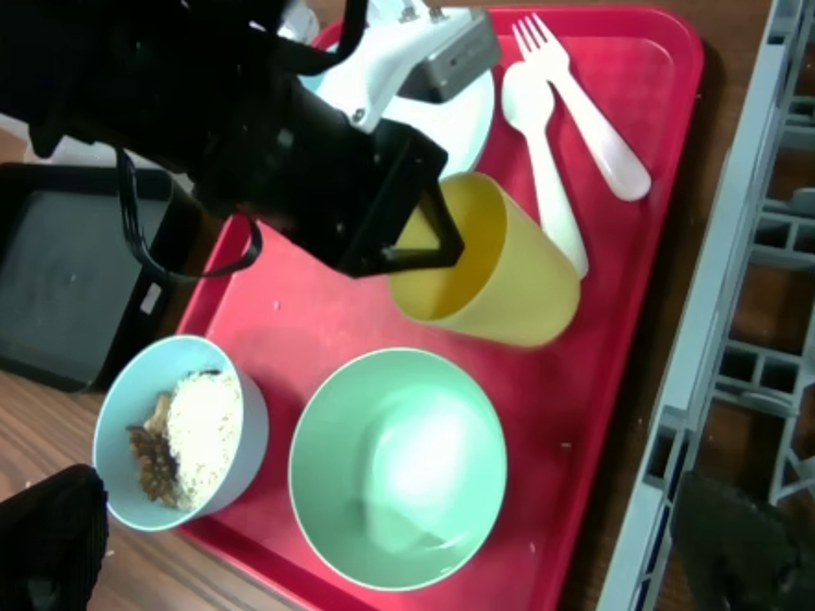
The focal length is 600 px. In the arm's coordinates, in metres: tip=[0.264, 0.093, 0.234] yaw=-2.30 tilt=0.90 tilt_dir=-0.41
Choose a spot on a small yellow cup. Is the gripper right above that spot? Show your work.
Small yellow cup: pixel (515, 270)
Spot straight below the gripper: (565, 527)
Gap right in the picture ≈ -0.001 m
Gap up in the picture ≈ 0.105 m
Picture right, in the arm's axes = (cos(yaw), sin(yaw)) = (cos(-2.30), sin(-2.30)) = (-0.666, -0.746)
Picture up, in the arm's axes = (-sin(yaw), cos(yaw)) = (0.746, -0.666)
Move = gap right * picture right + gap up * picture up = -0.001 * (-0.666, -0.746) + 0.105 * (0.746, -0.666) = (0.079, -0.069) m
Goal = tip + move = (0.264, 0.093) + (0.079, -0.069) = (0.343, 0.024) m
Distance to move = sqrt(0.079^2 + (-0.069)^2) = 0.105 m
Lined up (within 0.02 m)? 0.105 >= 0.02, so no
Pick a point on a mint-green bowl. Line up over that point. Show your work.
Mint-green bowl: pixel (399, 464)
Spot straight below the gripper: (565, 527)
Gap right in the picture ≈ -0.092 m
Gap up in the picture ≈ 0.034 m
Picture right, in the arm's axes = (cos(yaw), sin(yaw)) = (cos(-2.30), sin(-2.30)) = (-0.666, -0.746)
Picture up, in the arm's axes = (-sin(yaw), cos(yaw)) = (0.746, -0.666)
Move = gap right * picture right + gap up * picture up = -0.092 * (-0.666, -0.746) + 0.034 * (0.746, -0.666) = (0.087, 0.046) m
Goal = tip + move = (0.264, 0.093) + (0.087, 0.046) = (0.351, 0.139) m
Distance to move = sqrt(0.087^2 + 0.046^2) = 0.098 m
Lined up before moving (within 0.02 m)? 0.098 >= 0.02, so no
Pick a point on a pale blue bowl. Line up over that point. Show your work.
Pale blue bowl: pixel (183, 431)
Spot straight below the gripper: (565, 527)
Gap right in the picture ≈ -0.242 m
Gap up in the picture ≈ 0.059 m
Picture right, in the arm's axes = (cos(yaw), sin(yaw)) = (cos(-2.30), sin(-2.30)) = (-0.666, -0.746)
Picture up, in the arm's axes = (-sin(yaw), cos(yaw)) = (0.746, -0.666)
Move = gap right * picture right + gap up * picture up = -0.242 * (-0.666, -0.746) + 0.059 * (0.746, -0.666) = (0.205, 0.141) m
Goal = tip + move = (0.264, 0.093) + (0.205, 0.141) = (0.469, 0.234) m
Distance to move = sqrt(0.205^2 + 0.141^2) = 0.249 m
Lined up before moving (within 0.02 m)? 0.249 >= 0.02, so no
